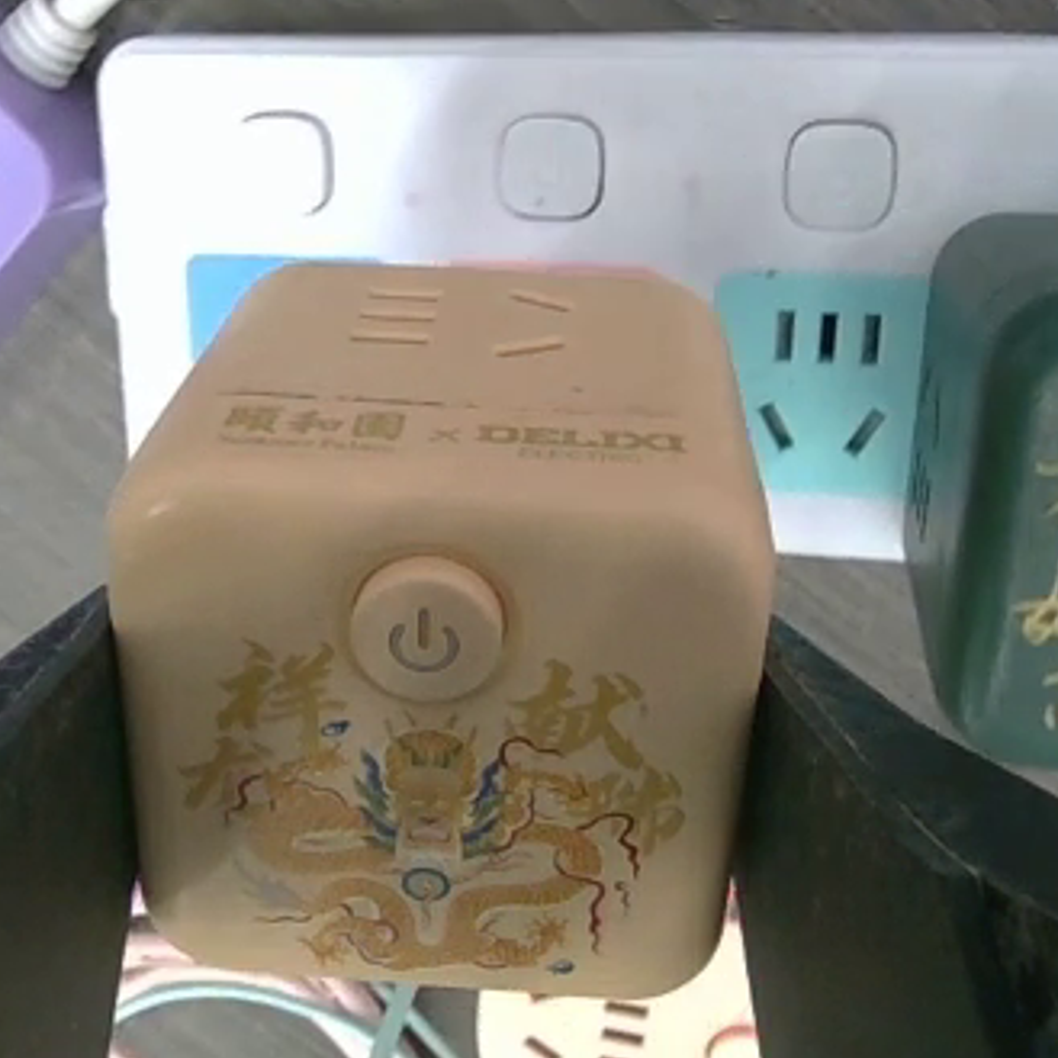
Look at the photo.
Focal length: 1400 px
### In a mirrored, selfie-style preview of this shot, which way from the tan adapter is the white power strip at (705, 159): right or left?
left

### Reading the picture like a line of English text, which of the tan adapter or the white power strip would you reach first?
the tan adapter

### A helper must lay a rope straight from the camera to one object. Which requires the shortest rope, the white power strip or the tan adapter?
the tan adapter

